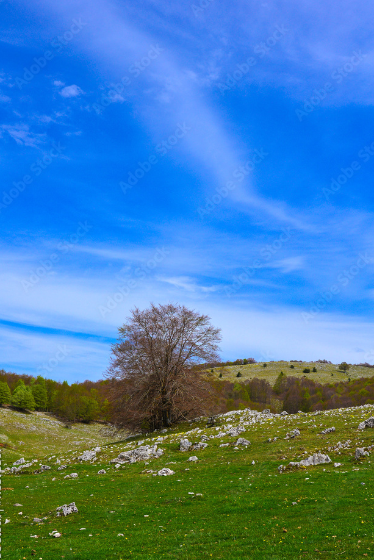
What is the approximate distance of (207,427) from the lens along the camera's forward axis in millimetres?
37374

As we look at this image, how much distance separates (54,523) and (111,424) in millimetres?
30812

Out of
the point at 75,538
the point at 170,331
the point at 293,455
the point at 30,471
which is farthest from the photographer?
the point at 170,331

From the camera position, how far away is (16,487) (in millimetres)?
23106

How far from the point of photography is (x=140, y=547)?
475 inches

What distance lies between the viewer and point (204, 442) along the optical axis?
30.4 m

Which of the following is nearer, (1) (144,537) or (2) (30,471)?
(1) (144,537)

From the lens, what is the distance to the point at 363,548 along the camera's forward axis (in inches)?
399

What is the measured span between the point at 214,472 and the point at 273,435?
824cm

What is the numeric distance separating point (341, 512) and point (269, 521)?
2.92 m

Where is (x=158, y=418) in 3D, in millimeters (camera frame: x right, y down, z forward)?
(-3585, 17643, 43508)

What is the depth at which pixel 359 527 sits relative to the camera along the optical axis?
1180cm

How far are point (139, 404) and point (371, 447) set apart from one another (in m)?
27.2

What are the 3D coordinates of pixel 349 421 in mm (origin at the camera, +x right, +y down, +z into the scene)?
(13727, 12219, 29480)

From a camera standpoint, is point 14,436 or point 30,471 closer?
point 30,471

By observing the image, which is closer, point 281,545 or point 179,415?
point 281,545

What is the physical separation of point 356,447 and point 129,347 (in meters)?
28.0

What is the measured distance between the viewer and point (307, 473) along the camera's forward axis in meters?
19.9

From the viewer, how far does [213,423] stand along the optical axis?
38436 mm

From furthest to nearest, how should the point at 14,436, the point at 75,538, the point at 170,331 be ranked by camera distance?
the point at 14,436
the point at 170,331
the point at 75,538

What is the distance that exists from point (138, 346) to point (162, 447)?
1478 centimetres

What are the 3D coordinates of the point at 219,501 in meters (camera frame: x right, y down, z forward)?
(1.57, 10.87, 16.87)

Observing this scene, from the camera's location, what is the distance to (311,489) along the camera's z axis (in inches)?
666
